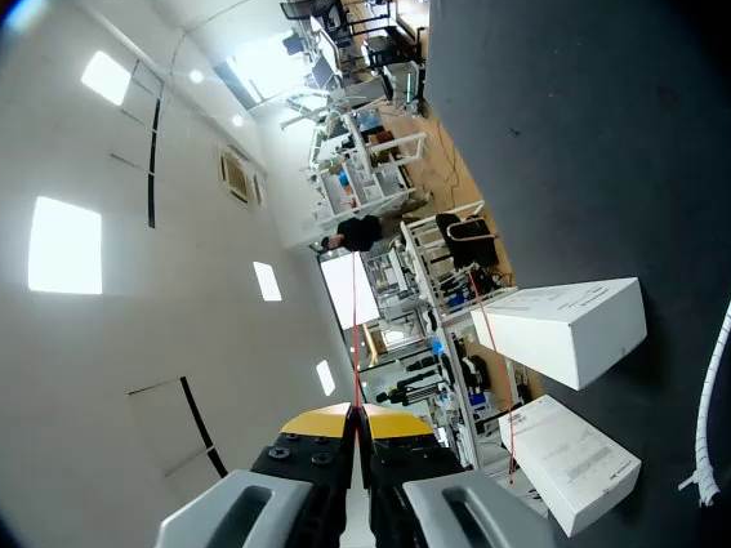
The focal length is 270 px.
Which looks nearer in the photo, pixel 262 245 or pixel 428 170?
pixel 428 170

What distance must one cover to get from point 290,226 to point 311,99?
2331mm

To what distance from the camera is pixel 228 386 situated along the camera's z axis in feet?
6.94

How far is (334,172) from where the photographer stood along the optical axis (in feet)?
15.26

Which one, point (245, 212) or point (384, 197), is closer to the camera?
point (245, 212)

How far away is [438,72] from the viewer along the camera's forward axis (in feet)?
1.29

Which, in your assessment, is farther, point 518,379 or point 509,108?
point 518,379

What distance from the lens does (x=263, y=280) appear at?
11.989ft

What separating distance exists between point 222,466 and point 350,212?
13.001 ft

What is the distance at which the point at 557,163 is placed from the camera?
233mm

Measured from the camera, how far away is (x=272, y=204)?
15.985 ft

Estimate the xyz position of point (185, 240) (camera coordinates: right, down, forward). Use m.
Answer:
(-1.722, -0.345, 2.180)

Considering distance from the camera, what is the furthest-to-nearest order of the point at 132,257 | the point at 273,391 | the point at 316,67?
the point at 273,391 → the point at 316,67 → the point at 132,257

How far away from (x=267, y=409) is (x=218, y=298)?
1.31 m

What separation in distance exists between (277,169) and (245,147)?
83.5cm

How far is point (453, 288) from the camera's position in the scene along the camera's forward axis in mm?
2993

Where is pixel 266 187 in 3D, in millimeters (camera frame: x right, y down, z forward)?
(-1903, -1691, 4835)

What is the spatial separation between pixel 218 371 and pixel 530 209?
8.253 feet

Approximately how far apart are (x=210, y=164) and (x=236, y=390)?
9.243 feet

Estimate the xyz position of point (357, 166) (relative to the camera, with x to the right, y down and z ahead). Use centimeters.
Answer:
(-12.9, -192.1, 461.7)

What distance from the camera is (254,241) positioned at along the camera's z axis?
3733 mm

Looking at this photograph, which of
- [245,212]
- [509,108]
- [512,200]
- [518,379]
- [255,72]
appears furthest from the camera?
[255,72]

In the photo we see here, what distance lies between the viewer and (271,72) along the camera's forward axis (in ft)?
13.62
